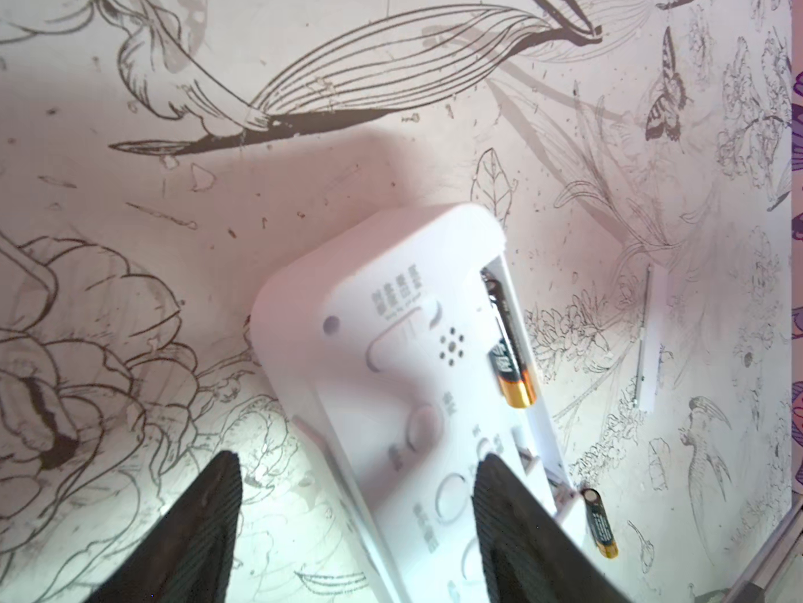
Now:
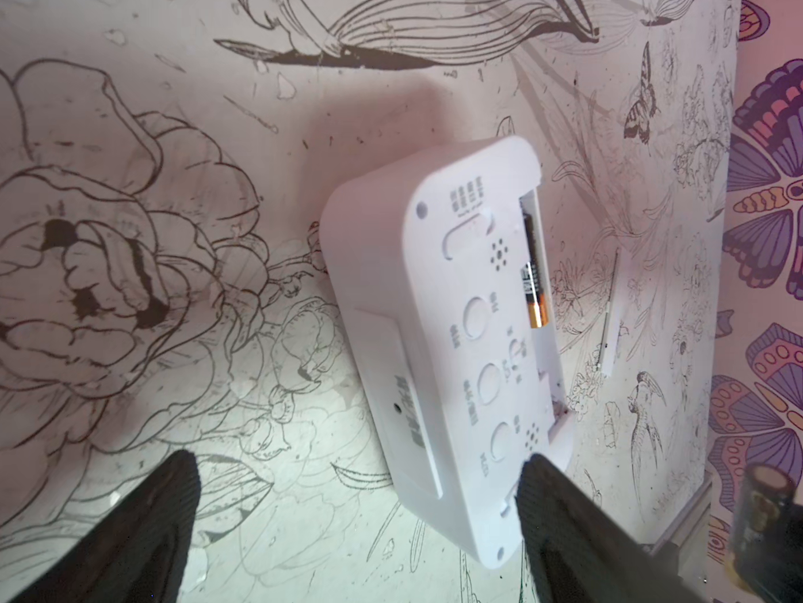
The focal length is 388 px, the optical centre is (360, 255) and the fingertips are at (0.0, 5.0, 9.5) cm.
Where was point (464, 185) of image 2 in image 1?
[392, 281]
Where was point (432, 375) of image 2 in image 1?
[367, 508]
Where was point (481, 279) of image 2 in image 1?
[427, 382]
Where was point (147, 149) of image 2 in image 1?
[38, 278]
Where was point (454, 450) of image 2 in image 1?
[407, 587]
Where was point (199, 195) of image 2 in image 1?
[105, 315]
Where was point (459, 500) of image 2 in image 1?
out of view
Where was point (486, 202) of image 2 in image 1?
[426, 291]
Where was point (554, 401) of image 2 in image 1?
[554, 485]
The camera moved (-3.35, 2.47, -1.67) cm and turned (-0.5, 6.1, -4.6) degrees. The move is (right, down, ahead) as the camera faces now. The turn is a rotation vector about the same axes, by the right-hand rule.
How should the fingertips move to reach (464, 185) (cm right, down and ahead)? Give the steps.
In image 1: (392, 281)
Lens distortion: small
Corrected for the turn = (392, 281) rotated by (0.5, -6.1, 4.6) degrees = (349, 278)
Parallax in x = 349 - 464 = -115 px
Pixels from centre = 349 - 360 = -11 px
Depth = (focal length × move right - pixels from centre × move ahead) / parallax = (388 × (-3.35) - (-11) × (-1.67)) / (-115) = (-1299.8 - 18.37) / (-115) = -1318.17 / (-115) = 11.5 cm
Right of the camera ≈ 3.1 cm
Down from the camera ≈ -1.9 cm
Offset = (right, down, depth) - fingertips = (3.1, -1.9, 11.5) - (0.0, 5.0, 9.5) = (3.1, -6.9, 2.0) cm
Between the fingers? no
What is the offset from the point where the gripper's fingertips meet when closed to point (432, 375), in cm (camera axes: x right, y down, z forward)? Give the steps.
In image 1: (367, 508)
Lens distortion: small
Corrected for the turn = (367, 508) rotated by (0.5, -6.1, 4.6) degrees = (305, 503)
Parallax in y = 503 - 375 = 128 px
Pixels from centre = 503 - 255 = 248 px
Depth = (focal length × move down - pixels from centre × move ahead) / parallax = (388 × 2.47 - 248 × (-1.67)) / 128 = (958.36 - (-414.16)) / 128 = 1372.52 / 128 = 10.7 cm
Right of the camera ≈ 2.0 cm
Down from the camera ≈ 3.1 cm
Offset = (right, down, depth) - fingertips = (2.0, 3.1, 10.7) - (0.0, 5.0, 9.5) = (2.0, -1.9, 1.2) cm
Between the fingers? no
